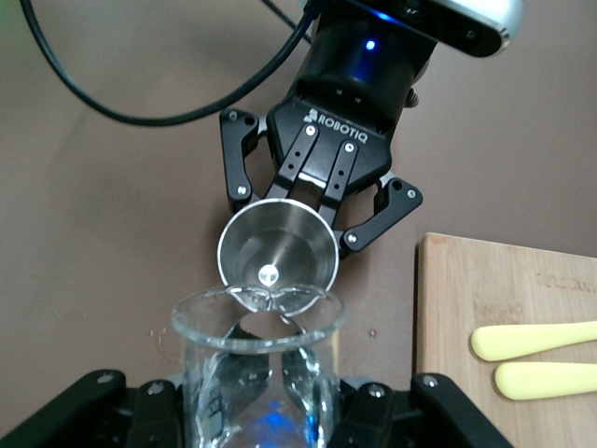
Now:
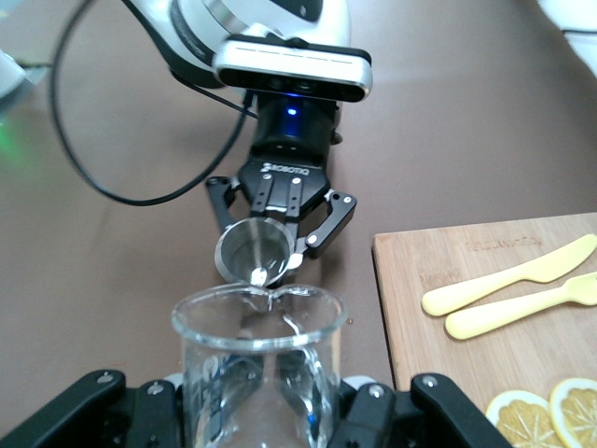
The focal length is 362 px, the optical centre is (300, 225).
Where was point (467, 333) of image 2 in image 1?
[519, 393]
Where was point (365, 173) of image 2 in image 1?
[425, 145]
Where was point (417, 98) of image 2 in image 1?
[507, 65]
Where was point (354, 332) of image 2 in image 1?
[375, 349]
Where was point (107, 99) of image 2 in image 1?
out of view
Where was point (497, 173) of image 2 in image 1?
[585, 189]
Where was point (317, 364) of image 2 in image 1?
moved
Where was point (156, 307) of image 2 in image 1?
[133, 253]
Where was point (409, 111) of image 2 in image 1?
[493, 80]
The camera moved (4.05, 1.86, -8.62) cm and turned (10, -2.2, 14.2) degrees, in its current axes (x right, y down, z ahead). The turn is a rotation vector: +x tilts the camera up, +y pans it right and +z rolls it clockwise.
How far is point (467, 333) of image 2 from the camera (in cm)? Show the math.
Match in image 1: (519, 393)
Lens distortion: small
With the camera's turn undone = (519, 393) rotated by (-10, 2.2, -14.2) degrees = (607, 412)
Disparity in x = 607 − 467 = 140 px
Pixels from centre = 607 − 300 = 307 px
Depth = (focal length × move right − pixels from centre × move ahead) ÷ disparity = (362 × 4.05 − 307 × (-8.62)) ÷ 140 = (1466.1 − (-2646.34)) ÷ 140 = 4112.44 ÷ 140 = 29.4 cm
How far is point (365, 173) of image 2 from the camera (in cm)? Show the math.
Match in image 1: (425, 145)
Lens distortion: small
With the camera's turn undone = (425, 145) rotated by (-10, 2.2, -14.2) degrees = (421, 179)
Disparity in x = 421 − 365 = 56 px
Pixels from centre = 421 − 300 = 121 px
Depth = (focal length × move right − pixels from centre × move ahead) ÷ disparity = (362 × 4.05 − 121 × (-8.62)) ÷ 56 = (1466.1 − (-1043.02)) ÷ 56 = 2509.12 ÷ 56 = 44.8 cm
